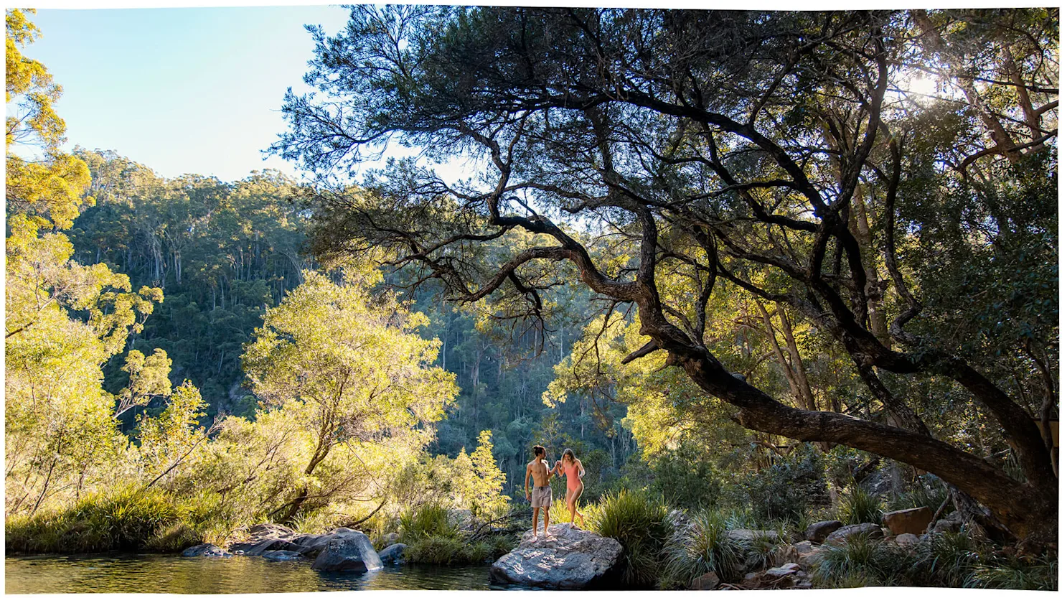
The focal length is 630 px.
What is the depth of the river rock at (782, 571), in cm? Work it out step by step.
Edges: (765, 575), (798, 565)
Physical span: about 29.3 cm
Span in the image = sqrt((798 - 765)^2 + (575 - 565)^2) = 34 px
Distance from the camera = focal length * physical span / span in the image = 630 * 29.3 / 34 = 542.9 cm
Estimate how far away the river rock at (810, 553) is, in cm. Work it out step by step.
Edges: (807, 540), (807, 569)
Physical span: about 25.5 cm
Span in the image = 569 - 540 = 29 px
Distance from the camera = focal length * physical span / span in the image = 630 * 25.5 / 29 = 554.0 cm
